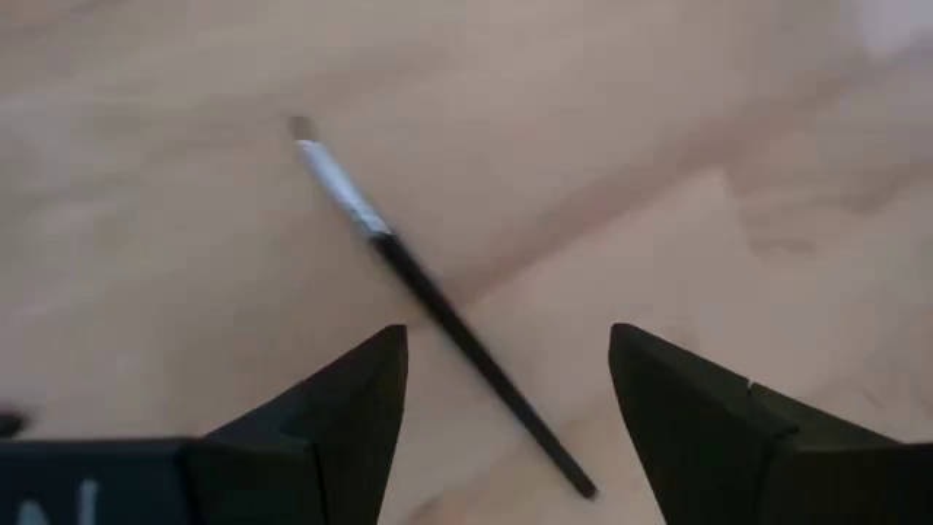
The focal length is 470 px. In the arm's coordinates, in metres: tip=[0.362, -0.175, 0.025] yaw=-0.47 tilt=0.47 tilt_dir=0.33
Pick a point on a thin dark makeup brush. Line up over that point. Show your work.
Thin dark makeup brush: at (423, 298)
Going straight down, the gripper lands at: (469, 329)
Error right in the picture ≈ -0.014 m
Error up in the picture ≈ 0.010 m
Picture right, in the arm's axes = (cos(yaw), sin(yaw)) = (cos(-0.47), sin(-0.47)) = (0.892, -0.453)
Picture up, in the arm's axes = (-sin(yaw), cos(yaw)) = (0.453, 0.892)
Move = error right × picture right + error up × picture up = -0.014 × (0.892, -0.453) + 0.010 × (0.453, 0.892) = (-0.008, 0.015) m
New position = tip + move = (0.362, -0.175) + (-0.008, 0.015) = (0.354, -0.160) m
Length of the move = √((-0.008)² + 0.015²) = 0.017 m
Lined up to begin with (within 0.02 m)? 0.017 < 0.02, so yes
